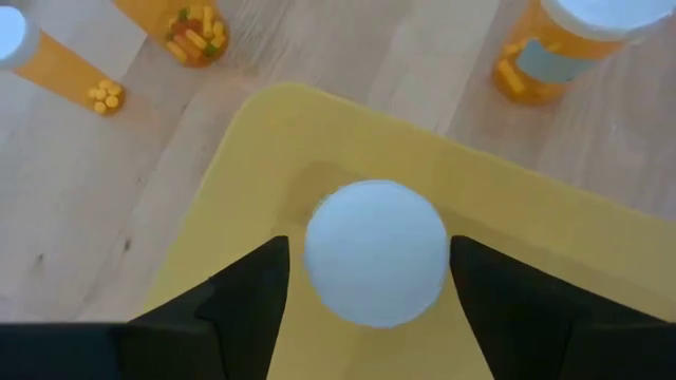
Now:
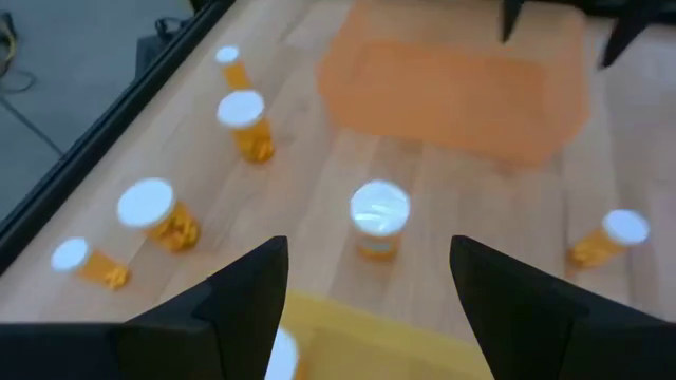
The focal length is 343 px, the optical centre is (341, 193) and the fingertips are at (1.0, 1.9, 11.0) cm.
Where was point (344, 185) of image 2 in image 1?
out of view
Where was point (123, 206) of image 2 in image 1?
out of view
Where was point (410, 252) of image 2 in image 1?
[589, 97]
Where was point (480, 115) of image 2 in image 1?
out of view
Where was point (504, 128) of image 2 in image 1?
out of view
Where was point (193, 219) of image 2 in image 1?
[217, 12]
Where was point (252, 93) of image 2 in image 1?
out of view
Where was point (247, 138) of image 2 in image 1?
out of view
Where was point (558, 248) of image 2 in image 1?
out of view
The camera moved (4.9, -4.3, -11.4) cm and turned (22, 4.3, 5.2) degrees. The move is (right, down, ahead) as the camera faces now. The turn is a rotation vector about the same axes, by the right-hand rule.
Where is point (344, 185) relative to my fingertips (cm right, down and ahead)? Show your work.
In image 1: out of view, so can't triangulate
Depth by eye: about 34.7 cm
Right of the camera = (x - centre x) * depth / focal length = (344 - 341) * 34.7 / 343 = 0.3 cm
Down from the camera = (y - centre y) * depth / focal length = (185 - 193) * 34.7 / 343 = -0.8 cm
From the fingertips = (right, down, depth) - fingertips = (0.3, -0.8, 34.7) - (1.0, 1.9, 11.0) = (-0.7, -2.7, 23.7) cm
Would closing now pinch that exact spot? no
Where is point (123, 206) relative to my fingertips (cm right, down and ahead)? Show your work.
In image 1: out of view, so can't triangulate
Depth by eye: about 27.1 cm
Right of the camera: about -17.4 cm
Down from the camera: about 1.0 cm
From the fingertips = (right, down, depth) - fingertips = (-17.4, 1.0, 27.1) - (1.0, 1.9, 11.0) = (-18.4, -0.9, 16.1) cm
Would closing now pinch that exact spot? no
